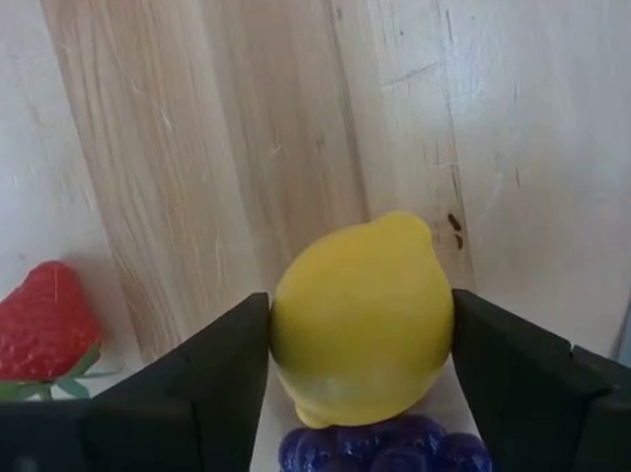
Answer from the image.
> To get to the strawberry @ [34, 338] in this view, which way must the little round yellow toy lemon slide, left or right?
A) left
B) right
A
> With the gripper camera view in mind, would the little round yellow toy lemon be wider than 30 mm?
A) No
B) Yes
B
